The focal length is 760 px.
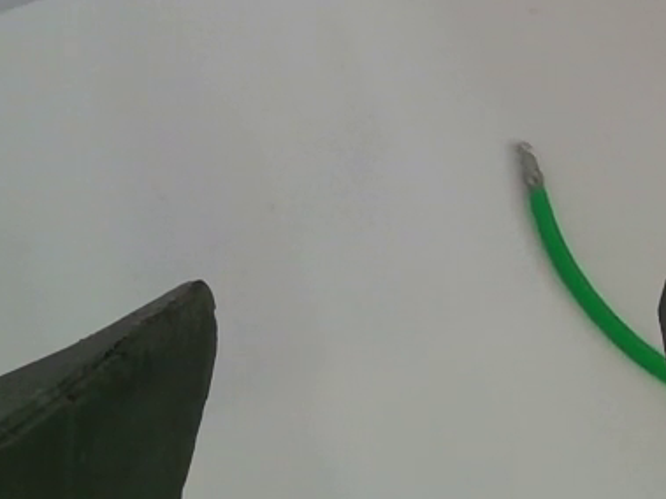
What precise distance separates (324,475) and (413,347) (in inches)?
3.11

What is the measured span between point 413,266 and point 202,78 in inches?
8.25

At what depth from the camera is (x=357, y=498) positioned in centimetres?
38.2

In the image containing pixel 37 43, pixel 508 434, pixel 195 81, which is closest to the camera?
pixel 508 434

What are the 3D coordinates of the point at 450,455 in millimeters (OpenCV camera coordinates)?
(60, 103, 379)

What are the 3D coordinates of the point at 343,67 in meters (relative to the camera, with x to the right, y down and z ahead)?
(0.008, -0.122, 0.507)

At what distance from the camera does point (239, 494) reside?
397mm

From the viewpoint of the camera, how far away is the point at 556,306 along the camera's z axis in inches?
15.70

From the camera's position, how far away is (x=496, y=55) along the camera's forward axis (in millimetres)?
483

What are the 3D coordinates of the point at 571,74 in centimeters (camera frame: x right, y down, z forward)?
(15.3, -11.2, 46.3)

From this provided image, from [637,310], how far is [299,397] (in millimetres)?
186

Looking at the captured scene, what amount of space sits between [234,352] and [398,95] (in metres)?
0.190

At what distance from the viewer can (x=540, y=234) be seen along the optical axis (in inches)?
16.38

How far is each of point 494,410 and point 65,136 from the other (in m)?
0.339

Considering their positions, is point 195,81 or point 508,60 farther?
point 195,81

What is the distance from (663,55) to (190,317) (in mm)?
417

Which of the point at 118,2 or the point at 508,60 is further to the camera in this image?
the point at 118,2

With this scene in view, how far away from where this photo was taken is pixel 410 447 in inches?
15.20

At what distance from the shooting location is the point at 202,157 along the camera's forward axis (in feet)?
1.638

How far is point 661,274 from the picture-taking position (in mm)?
392

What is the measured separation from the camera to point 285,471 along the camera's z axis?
396mm

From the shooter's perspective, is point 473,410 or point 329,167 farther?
point 329,167

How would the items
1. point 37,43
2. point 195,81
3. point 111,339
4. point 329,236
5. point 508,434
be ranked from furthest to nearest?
point 37,43 > point 195,81 > point 329,236 > point 508,434 > point 111,339
